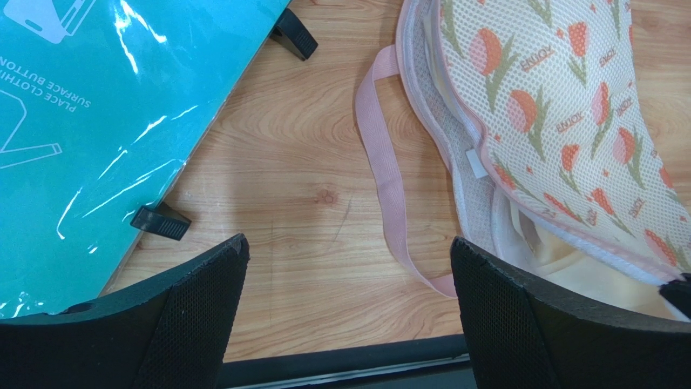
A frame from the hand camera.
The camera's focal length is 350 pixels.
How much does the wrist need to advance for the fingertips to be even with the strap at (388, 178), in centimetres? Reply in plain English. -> Along where the gripper points, the separation between its tips and the strap at (388, 178) is 10.1 centimetres.
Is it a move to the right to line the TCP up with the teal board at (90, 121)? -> Nope.
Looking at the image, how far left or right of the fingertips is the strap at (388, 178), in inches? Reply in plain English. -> The left/right displacement of the strap at (388, 178) relative to the tool tip is 1.1 inches right.
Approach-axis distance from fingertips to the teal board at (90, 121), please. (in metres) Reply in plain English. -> The forward distance from the fingertips along the gripper's pointing direction to the teal board at (90, 121) is 0.058 metres.
